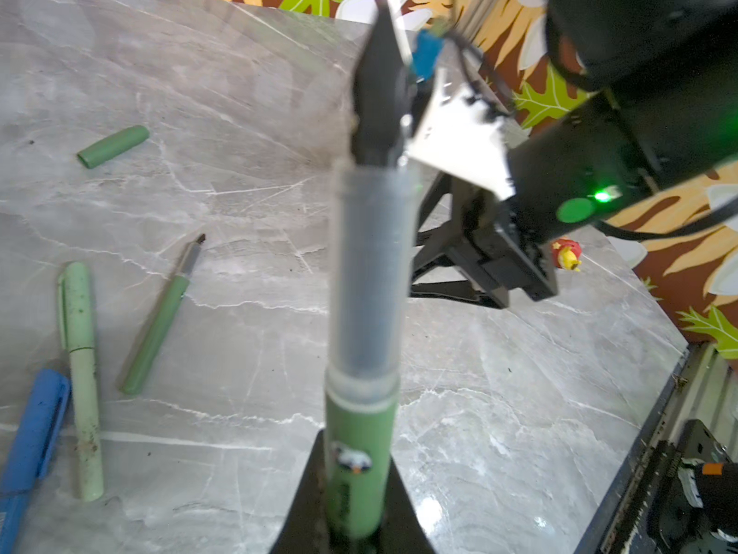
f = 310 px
The range from the camera to the point at [179, 166] is 275 millimetres.
Measured from the camera, the point at [294, 45] is 436 millimetres away.
Measured from the camera, the point at [231, 256] is 261 millimetres away.
Straight-line distance, the point at [231, 256] to the point at [294, 45]: 342 millimetres.
